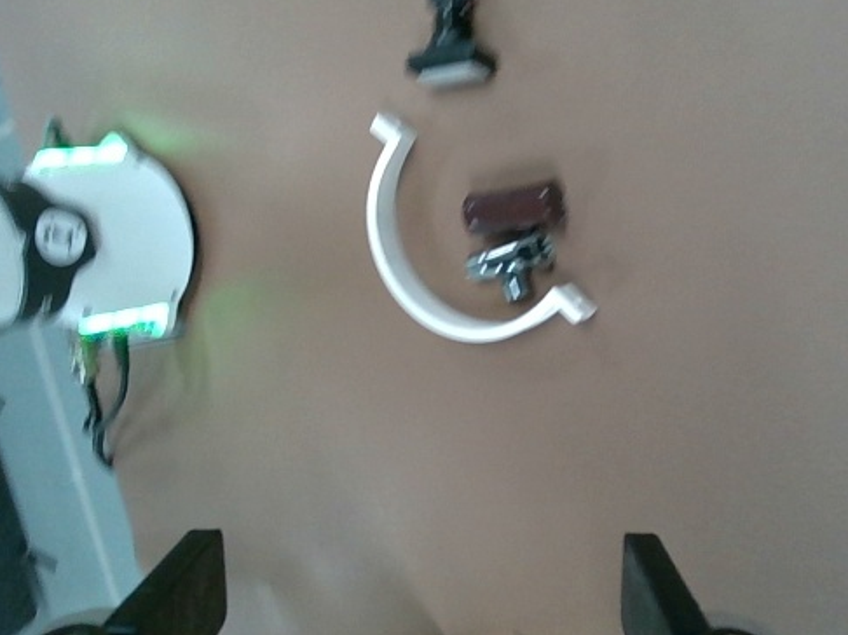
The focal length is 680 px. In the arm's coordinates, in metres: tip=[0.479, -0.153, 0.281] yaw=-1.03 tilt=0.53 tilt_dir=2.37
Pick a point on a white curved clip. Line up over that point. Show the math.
White curved clip: pixel (412, 293)
Where the gripper would land: (682, 323)
Gap right in the image ≈ -0.189 m
Gap up in the image ≈ 0.006 m
Image right, in the arm's axes = (cos(yaw), sin(yaw)) = (cos(-1.03), sin(-1.03)) = (0.515, -0.857)
Image up, in the arm's axes = (-sin(yaw), cos(yaw)) = (0.857, 0.515)
Move = gap right × image right + gap up × image up = -0.189 × (0.515, -0.857) + 0.006 × (0.857, 0.515) = (-0.092, 0.165) m
New position = tip + move = (0.479, -0.153) + (-0.092, 0.165) = (0.387, 0.012) m
Distance to move = √((-0.092)² + 0.165²) = 0.189 m
Lined up already (within 0.02 m)? 0.189 ≥ 0.02, so no
